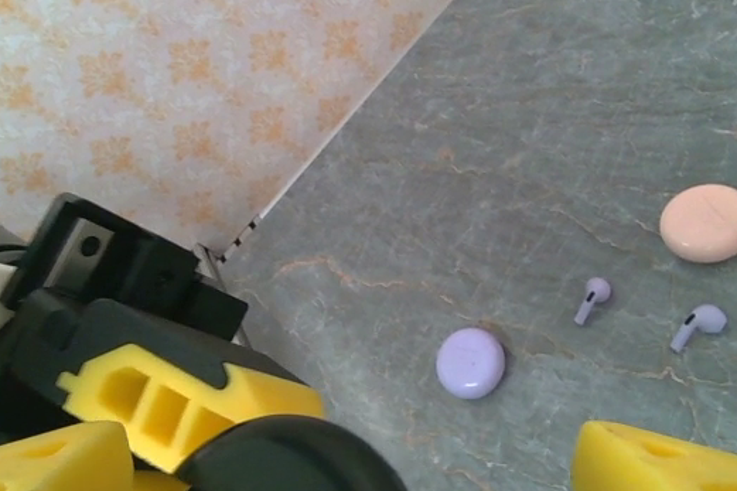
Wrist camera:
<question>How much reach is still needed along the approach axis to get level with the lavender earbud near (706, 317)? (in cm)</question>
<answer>Approximately 18.6 centimeters</answer>
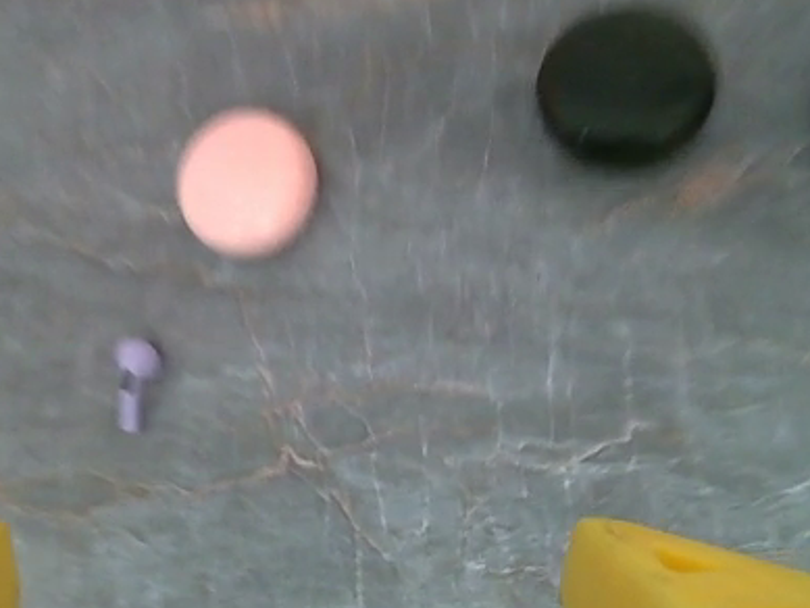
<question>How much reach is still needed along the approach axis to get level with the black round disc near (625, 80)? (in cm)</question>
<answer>Approximately 16.0 centimeters</answer>
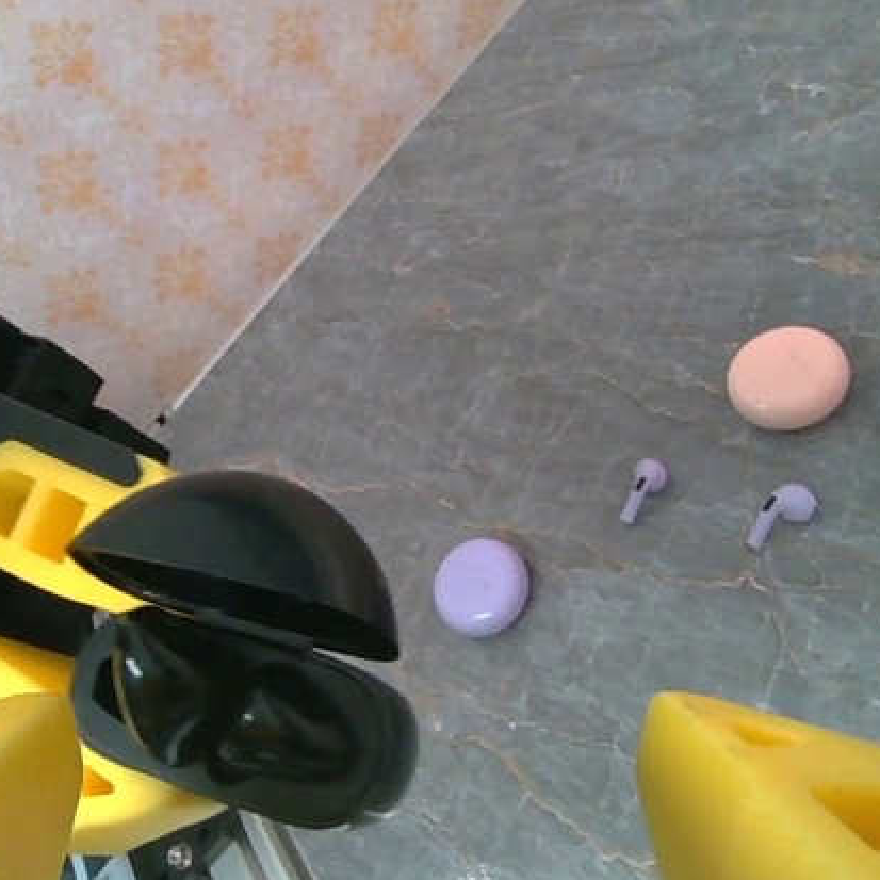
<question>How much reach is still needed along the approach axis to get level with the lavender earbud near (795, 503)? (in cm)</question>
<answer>Approximately 22.4 centimeters</answer>
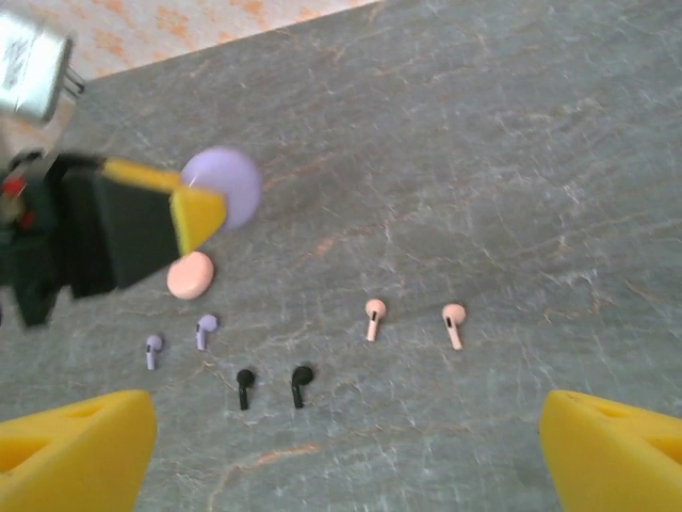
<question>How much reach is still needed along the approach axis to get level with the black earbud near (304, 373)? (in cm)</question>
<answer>Approximately 18.4 centimeters</answer>
